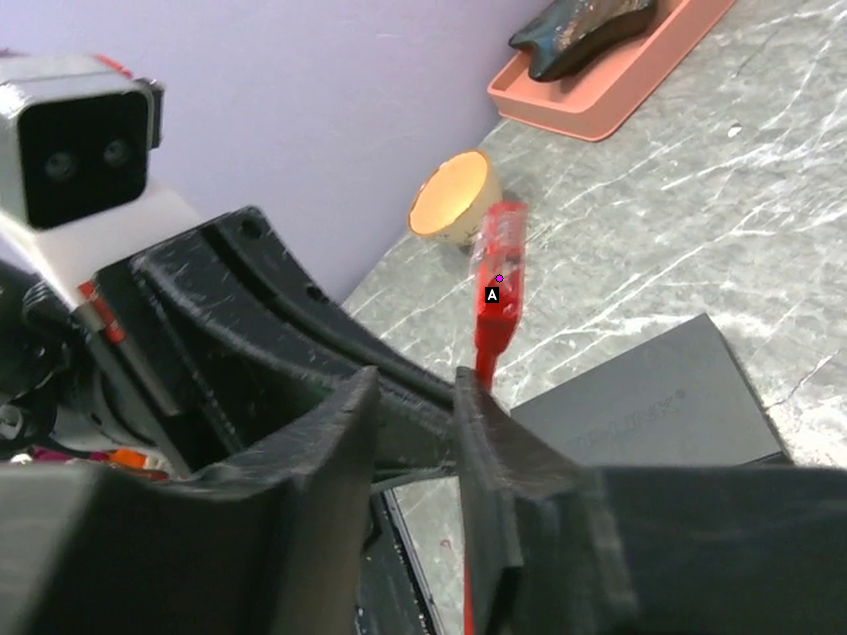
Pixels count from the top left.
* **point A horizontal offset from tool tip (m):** 0.02 to the right
